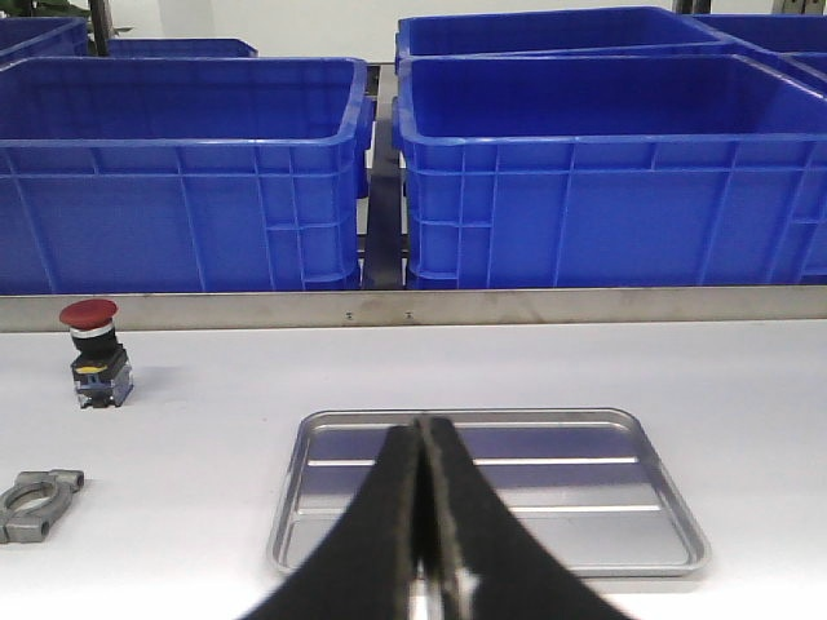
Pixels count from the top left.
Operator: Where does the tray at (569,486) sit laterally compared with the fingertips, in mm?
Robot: right by 95
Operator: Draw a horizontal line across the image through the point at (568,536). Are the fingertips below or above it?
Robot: above
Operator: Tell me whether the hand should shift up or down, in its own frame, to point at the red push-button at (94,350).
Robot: down
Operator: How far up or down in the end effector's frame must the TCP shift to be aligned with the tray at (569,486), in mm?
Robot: down by 180
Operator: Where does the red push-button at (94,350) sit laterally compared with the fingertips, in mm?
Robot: left by 237
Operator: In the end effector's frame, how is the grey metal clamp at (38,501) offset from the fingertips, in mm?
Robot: left by 230 / down by 182 / forward by 220
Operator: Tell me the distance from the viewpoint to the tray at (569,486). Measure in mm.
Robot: 398
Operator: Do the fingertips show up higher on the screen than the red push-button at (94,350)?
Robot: no
